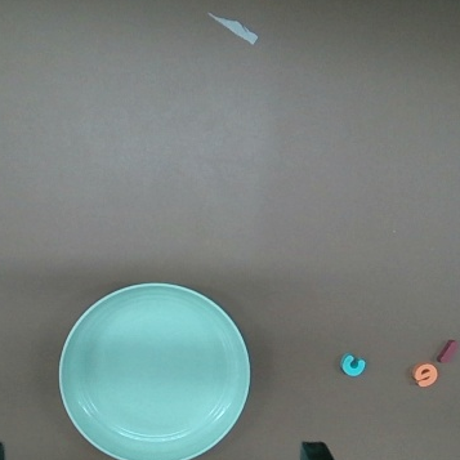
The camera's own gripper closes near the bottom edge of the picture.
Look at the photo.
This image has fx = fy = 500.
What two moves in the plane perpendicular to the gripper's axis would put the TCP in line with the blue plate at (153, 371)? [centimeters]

left: 2.4 cm, then down: 8.5 cm

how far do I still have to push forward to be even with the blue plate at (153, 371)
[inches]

14.5 in

